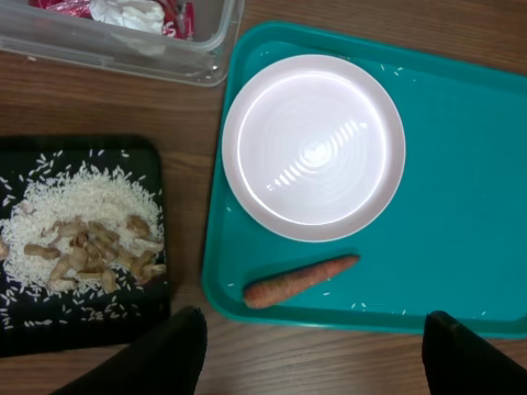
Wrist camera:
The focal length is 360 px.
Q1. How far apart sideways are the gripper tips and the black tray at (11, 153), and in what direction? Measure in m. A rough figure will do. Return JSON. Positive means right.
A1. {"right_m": -0.28}

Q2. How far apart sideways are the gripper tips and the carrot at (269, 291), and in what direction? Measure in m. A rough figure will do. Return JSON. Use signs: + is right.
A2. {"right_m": -0.05}

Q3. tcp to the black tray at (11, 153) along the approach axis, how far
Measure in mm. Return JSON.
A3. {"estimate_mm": 235}

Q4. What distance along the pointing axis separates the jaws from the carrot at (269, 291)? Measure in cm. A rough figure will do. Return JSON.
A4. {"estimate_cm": 21}

